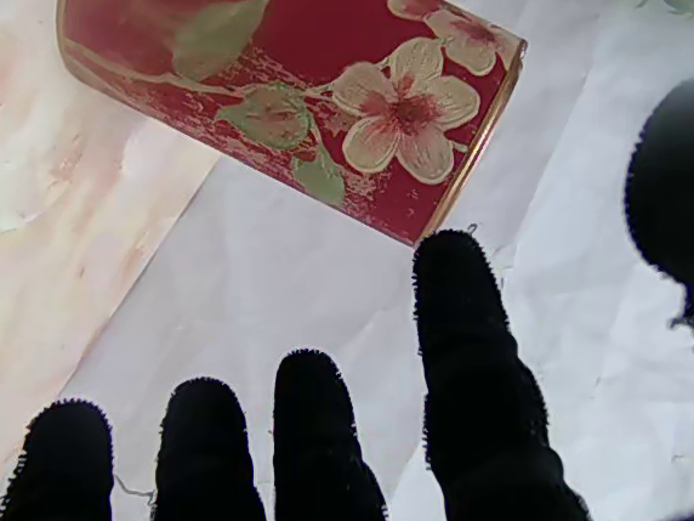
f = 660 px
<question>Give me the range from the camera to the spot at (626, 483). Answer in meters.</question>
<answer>around 0.459 m</answer>
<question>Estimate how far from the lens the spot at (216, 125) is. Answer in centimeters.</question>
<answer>around 26.7 cm</answer>
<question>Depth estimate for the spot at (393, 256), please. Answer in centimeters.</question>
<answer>around 53.2 cm</answer>
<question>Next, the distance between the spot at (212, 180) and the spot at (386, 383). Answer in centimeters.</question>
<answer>around 22.2 cm</answer>
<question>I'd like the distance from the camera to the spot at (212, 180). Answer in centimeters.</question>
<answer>around 55.3 cm</answer>
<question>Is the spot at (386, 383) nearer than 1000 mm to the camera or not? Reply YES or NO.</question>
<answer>YES</answer>
